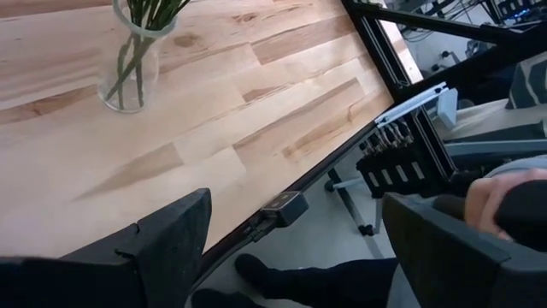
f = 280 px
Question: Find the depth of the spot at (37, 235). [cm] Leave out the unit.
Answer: 25

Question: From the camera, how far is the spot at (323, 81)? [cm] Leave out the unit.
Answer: 52

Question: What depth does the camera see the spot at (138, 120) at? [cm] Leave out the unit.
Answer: 32

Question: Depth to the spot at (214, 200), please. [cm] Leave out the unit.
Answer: 35

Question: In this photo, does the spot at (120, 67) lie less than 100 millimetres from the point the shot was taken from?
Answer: No

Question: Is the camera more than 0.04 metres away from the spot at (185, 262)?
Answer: Yes

